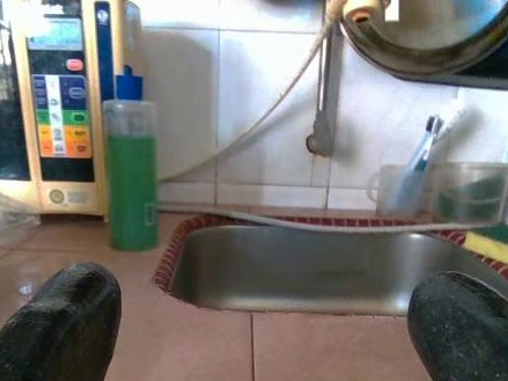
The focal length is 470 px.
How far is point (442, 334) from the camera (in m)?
0.089
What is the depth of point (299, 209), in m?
0.765
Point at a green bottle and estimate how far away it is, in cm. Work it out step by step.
Position in the image: (130, 119)
Endpoints: (129, 100), (131, 250)
Size in pixels = √((131 − 129)² + (250 − 100)²) = 150 px
True size ≈ 16.4 cm
Depth = focal length × true size / size in pixels = 470 × 16.4 / 150 = 51.4 cm
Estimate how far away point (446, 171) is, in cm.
67.1
